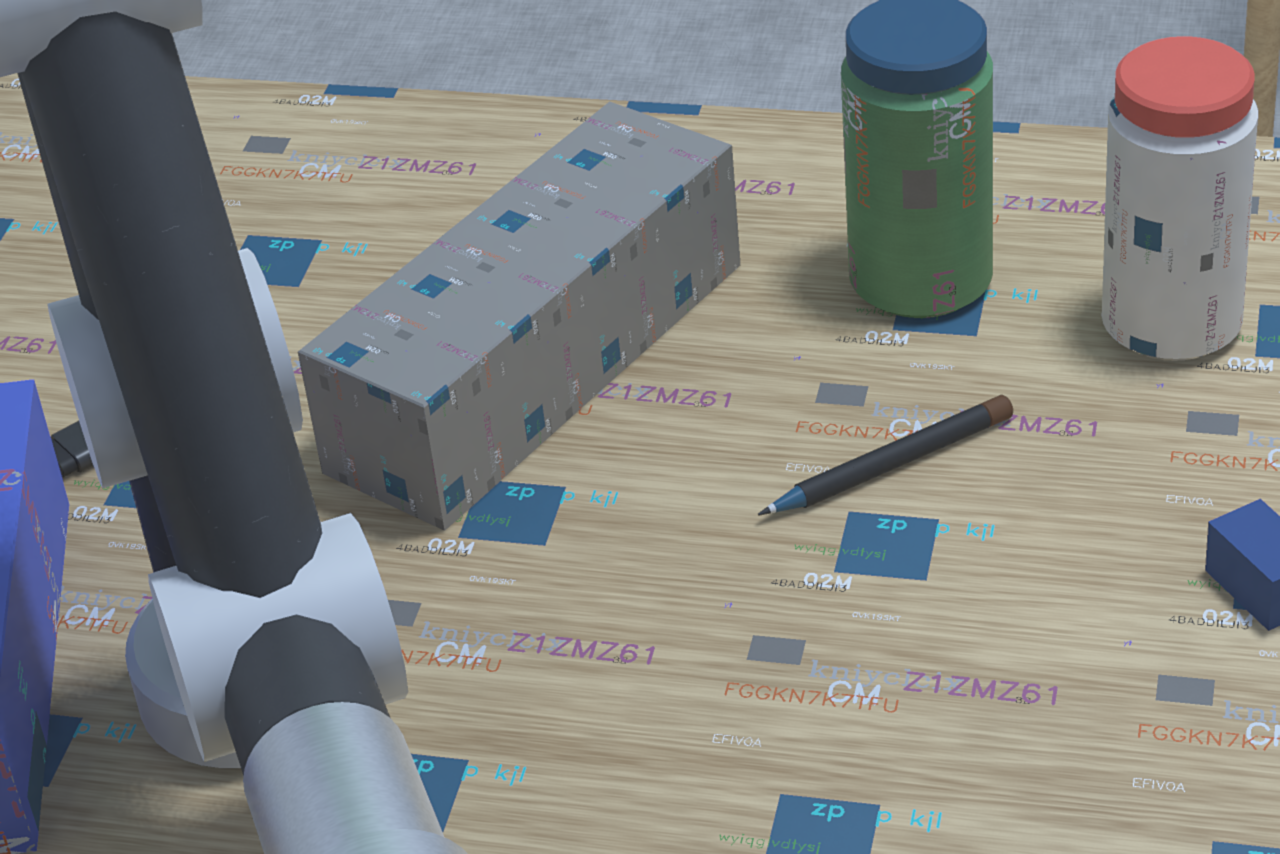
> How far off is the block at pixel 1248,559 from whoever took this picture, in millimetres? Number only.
1084
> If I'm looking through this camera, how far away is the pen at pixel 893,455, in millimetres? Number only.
1172
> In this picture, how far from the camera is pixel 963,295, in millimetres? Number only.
1246
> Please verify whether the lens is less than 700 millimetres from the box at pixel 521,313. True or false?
false
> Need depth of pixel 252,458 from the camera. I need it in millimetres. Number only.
948
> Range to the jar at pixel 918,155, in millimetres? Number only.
1192
